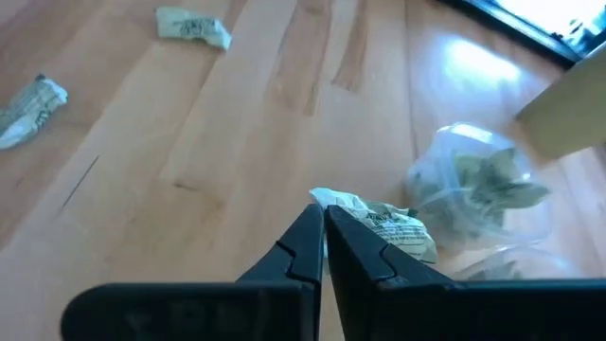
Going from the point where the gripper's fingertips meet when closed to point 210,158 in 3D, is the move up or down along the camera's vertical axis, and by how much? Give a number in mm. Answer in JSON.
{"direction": "up", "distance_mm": 25}

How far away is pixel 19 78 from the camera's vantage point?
0.179 metres

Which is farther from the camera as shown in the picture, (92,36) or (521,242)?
(92,36)

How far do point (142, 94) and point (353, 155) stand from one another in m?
0.158

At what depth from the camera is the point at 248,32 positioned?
0.893 feet

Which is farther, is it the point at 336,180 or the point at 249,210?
the point at 336,180

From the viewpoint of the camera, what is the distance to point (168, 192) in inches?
7.07

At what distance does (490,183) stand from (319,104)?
14.2 cm

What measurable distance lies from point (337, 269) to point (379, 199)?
154mm

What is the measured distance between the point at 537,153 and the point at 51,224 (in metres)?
0.451

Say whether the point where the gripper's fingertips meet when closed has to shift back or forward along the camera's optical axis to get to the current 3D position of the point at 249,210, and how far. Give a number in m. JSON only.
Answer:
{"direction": "forward", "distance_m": 0.083}

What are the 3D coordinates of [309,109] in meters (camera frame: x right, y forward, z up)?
(0.007, 0.254, 0.048)

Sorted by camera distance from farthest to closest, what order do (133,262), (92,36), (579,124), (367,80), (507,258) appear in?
1. (579,124)
2. (367,80)
3. (92,36)
4. (507,258)
5. (133,262)

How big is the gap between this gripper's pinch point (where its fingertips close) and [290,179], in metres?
0.108

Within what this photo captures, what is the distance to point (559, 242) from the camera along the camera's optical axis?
292 millimetres

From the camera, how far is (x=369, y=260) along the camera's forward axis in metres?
0.069

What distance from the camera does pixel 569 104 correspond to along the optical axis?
329 mm

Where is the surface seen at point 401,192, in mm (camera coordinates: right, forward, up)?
(80, 247, -19)

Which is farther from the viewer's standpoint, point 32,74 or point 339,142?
point 339,142

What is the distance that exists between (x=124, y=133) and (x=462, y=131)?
0.228 m

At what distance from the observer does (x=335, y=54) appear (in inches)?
11.97

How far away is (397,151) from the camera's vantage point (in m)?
0.269

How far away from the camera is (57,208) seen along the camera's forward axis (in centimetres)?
15.5

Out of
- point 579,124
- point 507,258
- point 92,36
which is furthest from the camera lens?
point 579,124

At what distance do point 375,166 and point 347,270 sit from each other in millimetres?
179

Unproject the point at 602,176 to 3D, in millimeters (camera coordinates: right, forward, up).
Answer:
(381, 387, -10)

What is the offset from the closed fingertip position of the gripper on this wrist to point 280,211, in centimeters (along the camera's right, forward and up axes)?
(-2.3, 9.1, -0.9)
